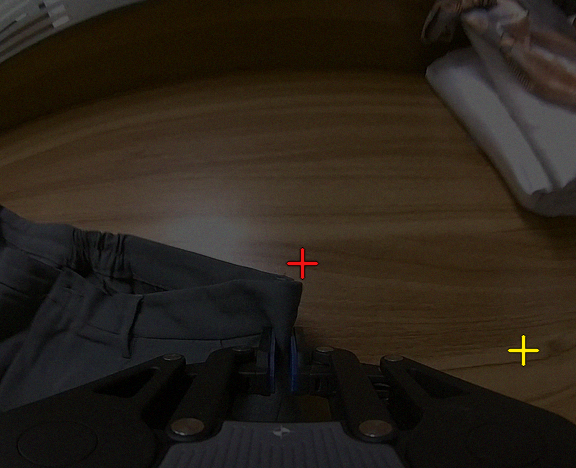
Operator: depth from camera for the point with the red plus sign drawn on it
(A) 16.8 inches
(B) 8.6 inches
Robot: (B) 8.6 inches
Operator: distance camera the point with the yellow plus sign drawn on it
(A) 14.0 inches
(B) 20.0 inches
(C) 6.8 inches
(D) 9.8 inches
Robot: (C) 6.8 inches
